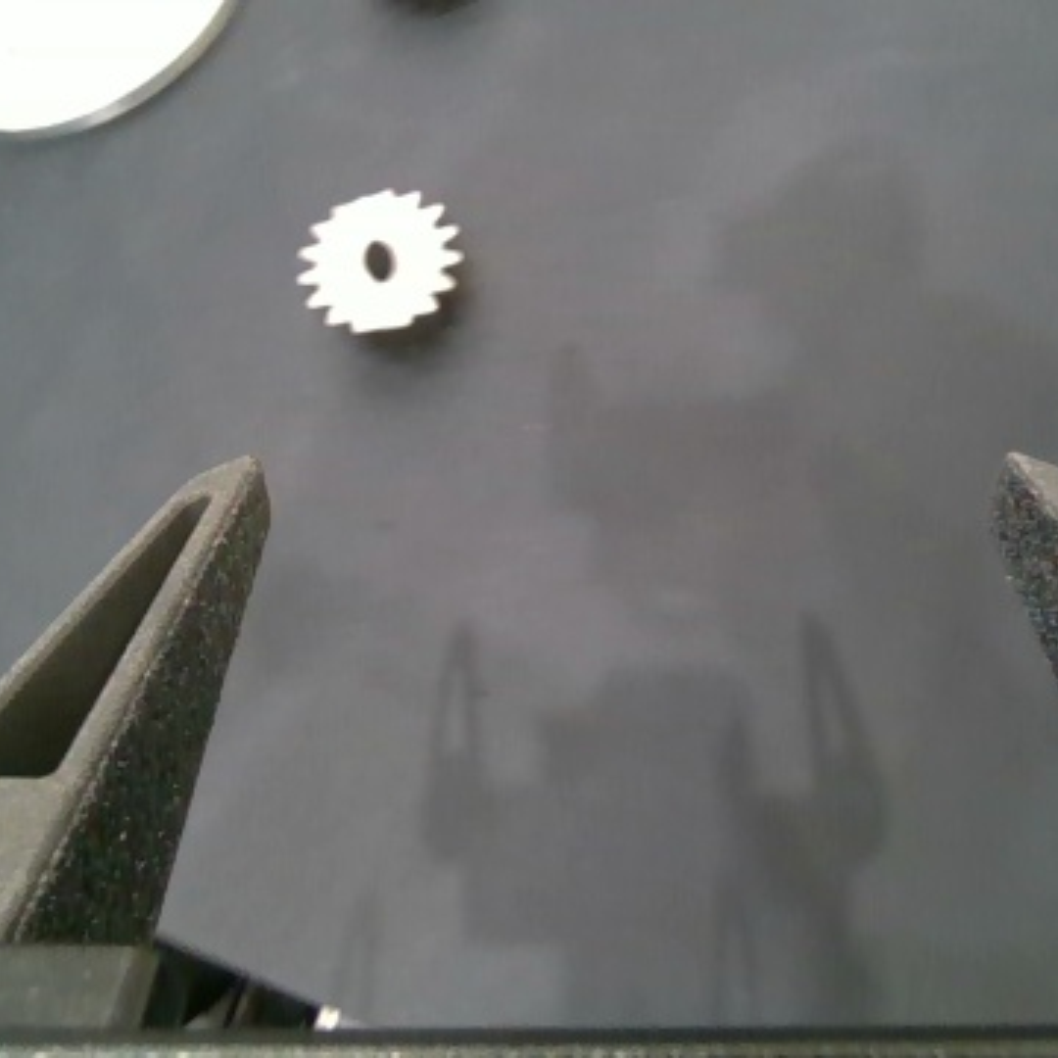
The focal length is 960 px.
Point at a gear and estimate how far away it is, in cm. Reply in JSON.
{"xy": [383, 254], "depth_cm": 28.4}
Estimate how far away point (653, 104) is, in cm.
30.1
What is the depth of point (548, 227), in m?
0.299
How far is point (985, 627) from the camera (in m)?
0.273
